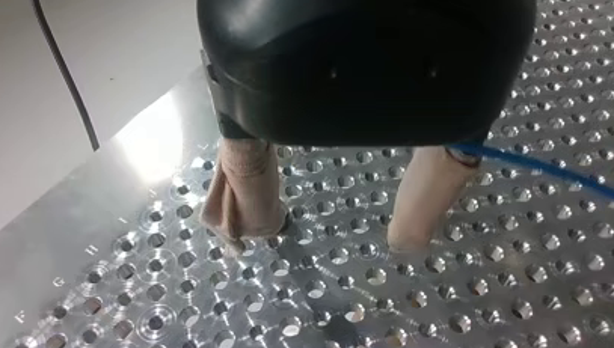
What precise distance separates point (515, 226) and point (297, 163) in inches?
4.54

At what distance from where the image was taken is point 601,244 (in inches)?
8.41

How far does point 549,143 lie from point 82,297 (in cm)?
25.2

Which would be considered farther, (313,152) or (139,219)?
(313,152)

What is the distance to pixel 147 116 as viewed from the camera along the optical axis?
0.921ft

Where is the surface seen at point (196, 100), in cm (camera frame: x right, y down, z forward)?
(-6.8, -4.6, 28.8)

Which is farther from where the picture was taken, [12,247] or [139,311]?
[12,247]

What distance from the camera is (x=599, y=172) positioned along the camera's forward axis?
0.787 ft

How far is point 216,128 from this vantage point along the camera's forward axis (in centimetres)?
27.2

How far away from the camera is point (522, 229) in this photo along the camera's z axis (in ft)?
0.723

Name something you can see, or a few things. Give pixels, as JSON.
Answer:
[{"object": "cable", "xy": [546, 169]}]

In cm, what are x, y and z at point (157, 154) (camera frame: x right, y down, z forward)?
(-8.4, -1.1, 26.1)

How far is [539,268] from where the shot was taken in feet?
0.682

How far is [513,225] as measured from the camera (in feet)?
0.731

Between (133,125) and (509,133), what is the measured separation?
220 mm

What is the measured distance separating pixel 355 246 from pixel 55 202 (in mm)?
158

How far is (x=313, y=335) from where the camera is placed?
193 mm

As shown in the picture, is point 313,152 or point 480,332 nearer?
point 480,332
